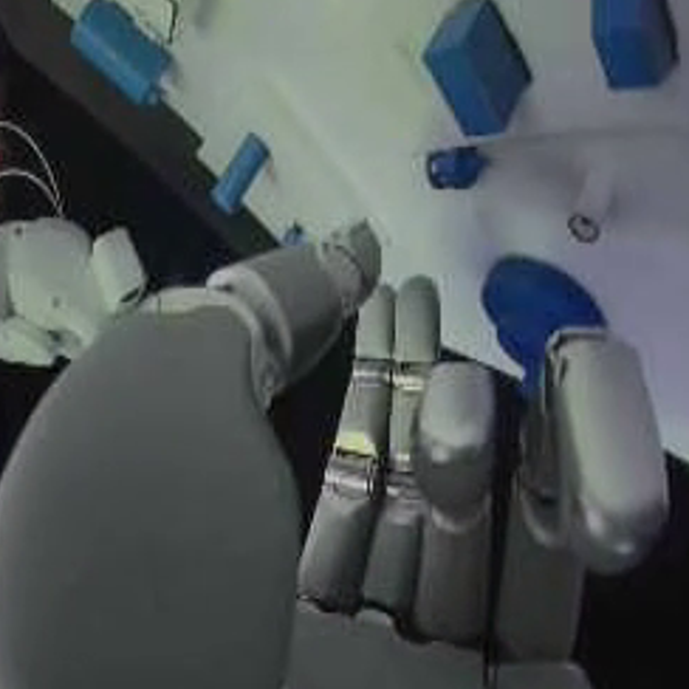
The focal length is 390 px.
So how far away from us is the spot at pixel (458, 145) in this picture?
12.7 centimetres
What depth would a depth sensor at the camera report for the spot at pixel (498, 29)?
7.9 centimetres
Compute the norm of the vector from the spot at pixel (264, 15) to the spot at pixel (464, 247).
12.0 centimetres
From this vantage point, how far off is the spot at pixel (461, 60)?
7.4 centimetres
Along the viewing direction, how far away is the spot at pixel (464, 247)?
18.0 centimetres
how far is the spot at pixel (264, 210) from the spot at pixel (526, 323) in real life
20.4 centimetres
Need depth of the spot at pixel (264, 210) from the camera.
28.7 centimetres
